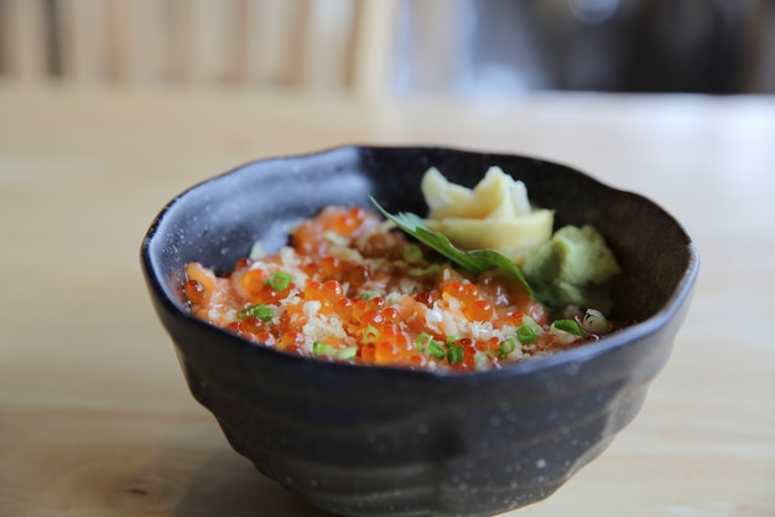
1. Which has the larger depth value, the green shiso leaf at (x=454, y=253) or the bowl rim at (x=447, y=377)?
The green shiso leaf
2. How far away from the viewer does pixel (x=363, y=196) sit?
46.1 centimeters
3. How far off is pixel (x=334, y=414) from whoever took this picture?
32.4 centimeters
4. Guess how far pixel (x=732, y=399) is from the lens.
44.0 centimeters
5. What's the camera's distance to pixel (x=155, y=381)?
44.7 centimeters
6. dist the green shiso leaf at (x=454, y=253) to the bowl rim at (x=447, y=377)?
10.1 centimeters
